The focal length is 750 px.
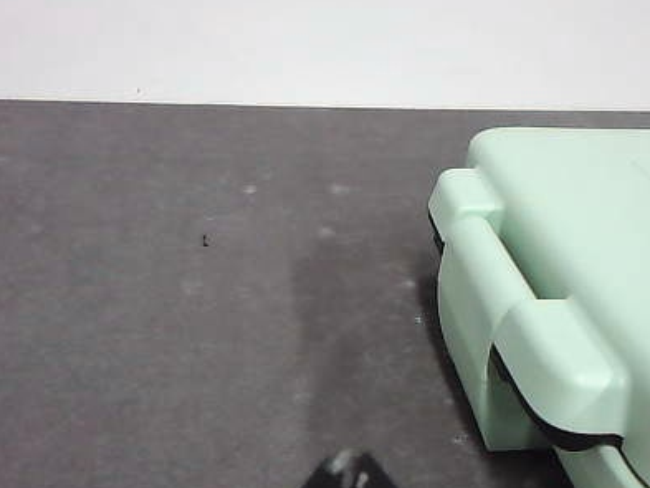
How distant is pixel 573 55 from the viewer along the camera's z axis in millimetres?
730

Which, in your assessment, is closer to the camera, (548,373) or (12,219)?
(548,373)

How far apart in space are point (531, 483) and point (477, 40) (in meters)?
0.52

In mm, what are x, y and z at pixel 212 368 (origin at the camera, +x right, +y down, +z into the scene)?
(-52, 58, 348)

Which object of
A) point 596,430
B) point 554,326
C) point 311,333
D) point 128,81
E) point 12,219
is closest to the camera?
point 596,430

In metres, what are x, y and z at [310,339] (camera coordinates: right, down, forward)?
(-0.007, 0.048, 0.372)

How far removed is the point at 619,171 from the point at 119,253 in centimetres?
27.5

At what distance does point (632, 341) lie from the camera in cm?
22.9

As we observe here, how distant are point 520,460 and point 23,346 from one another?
0.23 metres

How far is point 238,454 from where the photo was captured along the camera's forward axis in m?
0.30

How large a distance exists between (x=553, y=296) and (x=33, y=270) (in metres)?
0.29

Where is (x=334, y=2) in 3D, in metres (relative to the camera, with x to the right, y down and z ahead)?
(0.009, -0.213, 0.684)

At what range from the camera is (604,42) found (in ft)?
2.38

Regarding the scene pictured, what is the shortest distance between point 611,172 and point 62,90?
1.683 ft

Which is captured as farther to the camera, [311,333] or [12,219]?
[12,219]

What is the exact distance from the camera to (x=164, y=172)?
1.830 ft

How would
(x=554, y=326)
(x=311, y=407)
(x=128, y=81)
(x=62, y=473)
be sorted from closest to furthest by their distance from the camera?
(x=554, y=326) → (x=62, y=473) → (x=311, y=407) → (x=128, y=81)

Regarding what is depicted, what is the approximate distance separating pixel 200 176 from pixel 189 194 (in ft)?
0.12

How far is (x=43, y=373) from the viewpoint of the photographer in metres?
0.34

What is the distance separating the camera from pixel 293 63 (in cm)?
70.5

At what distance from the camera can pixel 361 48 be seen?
0.71 metres

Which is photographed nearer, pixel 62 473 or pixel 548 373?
pixel 548 373

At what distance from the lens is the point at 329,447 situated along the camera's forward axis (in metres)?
0.30
